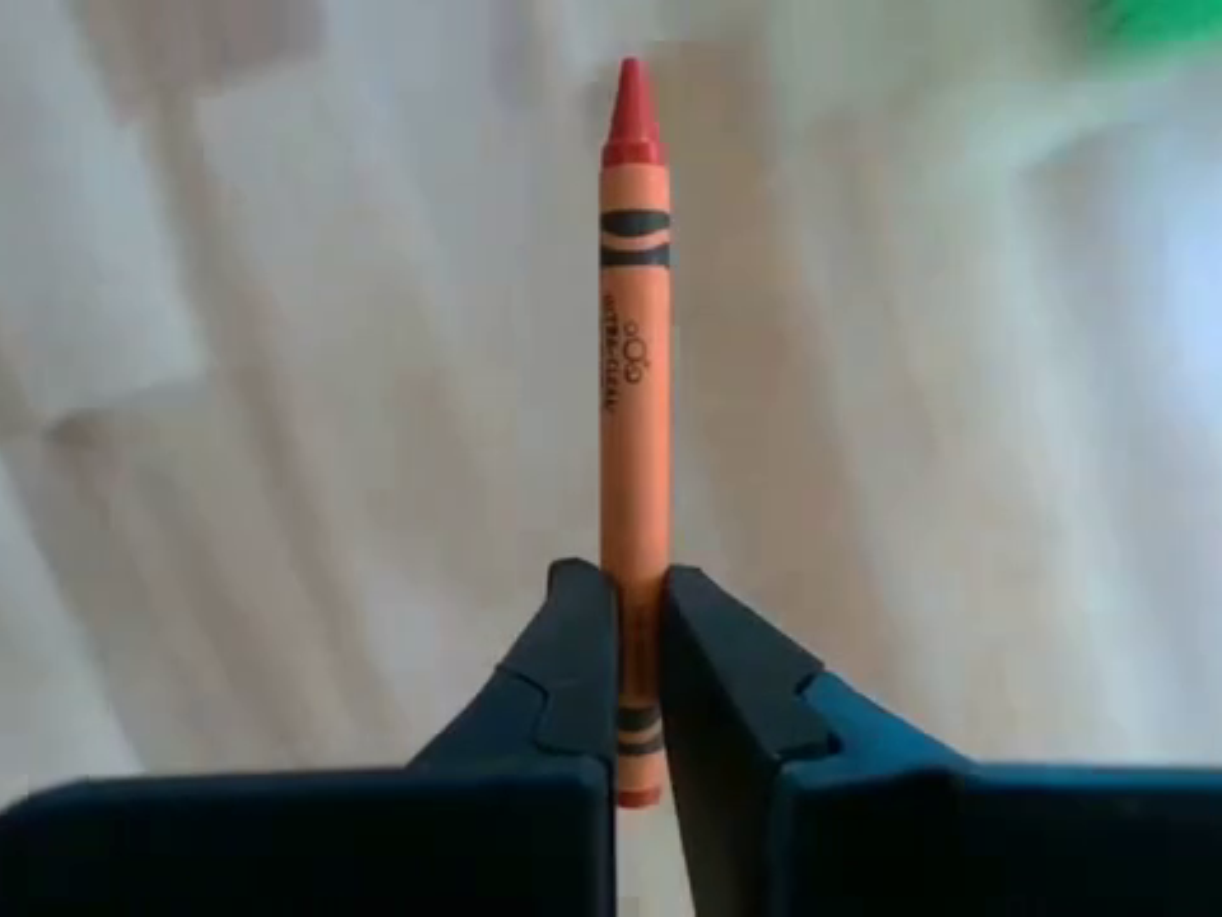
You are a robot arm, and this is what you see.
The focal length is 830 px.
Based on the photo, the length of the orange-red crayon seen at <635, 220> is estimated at 9 cm.
